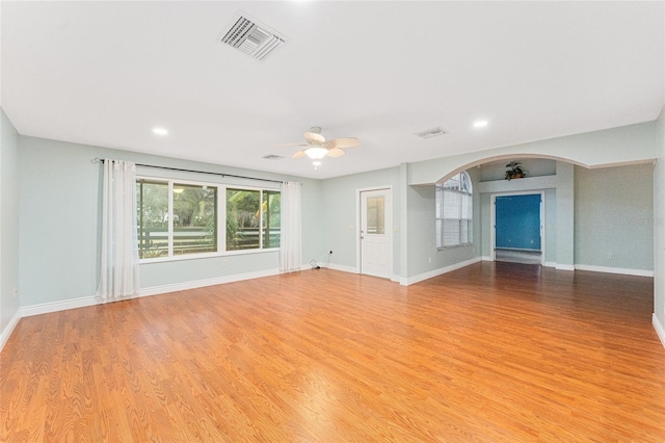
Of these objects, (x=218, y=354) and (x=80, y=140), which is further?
(x=80, y=140)

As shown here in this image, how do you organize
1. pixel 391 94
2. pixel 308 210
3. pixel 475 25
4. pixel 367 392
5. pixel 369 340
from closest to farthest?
pixel 475 25 < pixel 367 392 < pixel 391 94 < pixel 369 340 < pixel 308 210

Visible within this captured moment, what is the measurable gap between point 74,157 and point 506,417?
6033 millimetres

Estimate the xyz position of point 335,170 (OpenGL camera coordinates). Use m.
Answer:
(0.06, 1.19, -6.39)

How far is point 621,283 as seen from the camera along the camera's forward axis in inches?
214

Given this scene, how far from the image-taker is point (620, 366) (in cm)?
244

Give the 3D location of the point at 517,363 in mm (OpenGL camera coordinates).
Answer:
(1699, -1299, -2523)

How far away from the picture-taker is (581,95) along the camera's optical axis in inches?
102

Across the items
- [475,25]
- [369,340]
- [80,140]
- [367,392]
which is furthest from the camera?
[80,140]

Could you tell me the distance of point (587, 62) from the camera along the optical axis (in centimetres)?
206

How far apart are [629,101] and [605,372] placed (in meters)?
2.58

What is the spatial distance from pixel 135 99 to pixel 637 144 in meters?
5.62

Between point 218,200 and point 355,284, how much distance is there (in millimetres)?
3364

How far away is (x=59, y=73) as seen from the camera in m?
2.21

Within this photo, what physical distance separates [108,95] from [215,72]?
4.07ft

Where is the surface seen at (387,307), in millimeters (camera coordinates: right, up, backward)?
(835, -1312, -4215)

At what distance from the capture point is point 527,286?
532 cm

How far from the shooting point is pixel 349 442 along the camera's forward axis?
1.63 m

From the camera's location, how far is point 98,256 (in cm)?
434

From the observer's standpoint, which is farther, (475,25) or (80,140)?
(80,140)

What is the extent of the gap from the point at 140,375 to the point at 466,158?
521cm

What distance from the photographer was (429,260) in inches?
249
